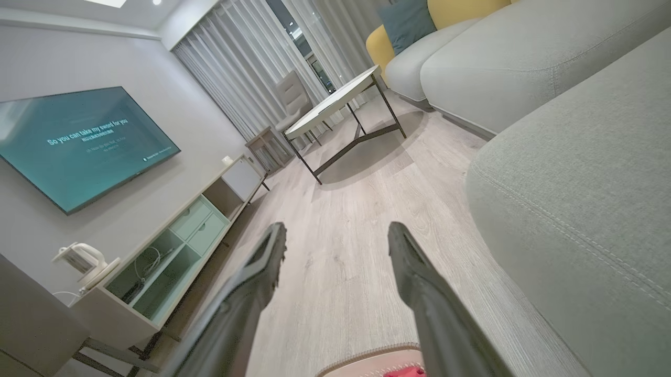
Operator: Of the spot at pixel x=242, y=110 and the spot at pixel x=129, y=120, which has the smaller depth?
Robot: the spot at pixel x=129, y=120
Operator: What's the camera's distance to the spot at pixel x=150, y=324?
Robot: 1.35 m
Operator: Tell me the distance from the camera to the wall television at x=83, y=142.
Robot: 1.97 m
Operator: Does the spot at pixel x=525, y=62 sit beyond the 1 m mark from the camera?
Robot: no
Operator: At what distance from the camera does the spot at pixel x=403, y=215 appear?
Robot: 1.05 m
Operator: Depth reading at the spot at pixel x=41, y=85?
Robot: 1.99 m
